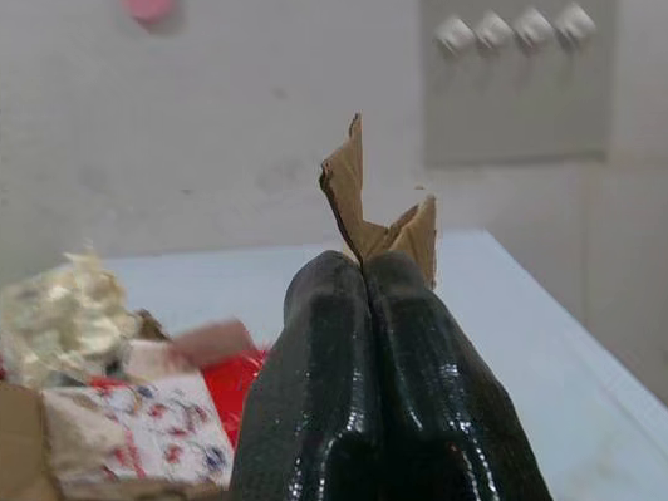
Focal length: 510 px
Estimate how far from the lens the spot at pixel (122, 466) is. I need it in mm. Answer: 249 millimetres.
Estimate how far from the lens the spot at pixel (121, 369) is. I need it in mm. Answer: 444 millimetres.
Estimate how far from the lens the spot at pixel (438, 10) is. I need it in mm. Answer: 820 millimetres.
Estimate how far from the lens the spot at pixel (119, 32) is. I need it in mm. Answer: 847 millimetres.
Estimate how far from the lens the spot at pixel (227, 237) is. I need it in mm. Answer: 912 millimetres.
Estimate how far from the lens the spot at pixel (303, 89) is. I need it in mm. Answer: 860 millimetres.
